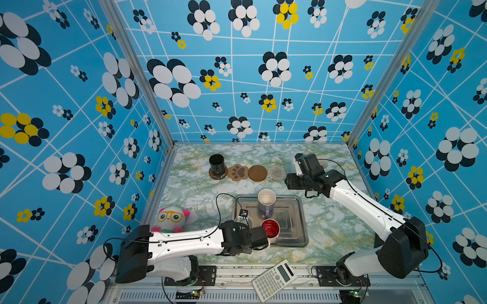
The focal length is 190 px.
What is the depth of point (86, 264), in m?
0.641
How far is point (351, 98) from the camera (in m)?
1.020
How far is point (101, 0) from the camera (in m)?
0.675
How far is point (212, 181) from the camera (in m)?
1.045
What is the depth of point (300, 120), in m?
1.137
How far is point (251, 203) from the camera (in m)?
0.970
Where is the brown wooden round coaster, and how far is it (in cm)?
(257, 173), 107.9 cm
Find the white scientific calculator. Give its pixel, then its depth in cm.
(268, 284), 72.3 cm
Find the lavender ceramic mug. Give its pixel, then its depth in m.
(267, 197), 0.927 m
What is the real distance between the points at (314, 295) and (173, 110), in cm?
111.9
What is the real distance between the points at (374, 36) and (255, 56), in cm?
50.9
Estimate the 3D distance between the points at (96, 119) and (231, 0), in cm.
66.9
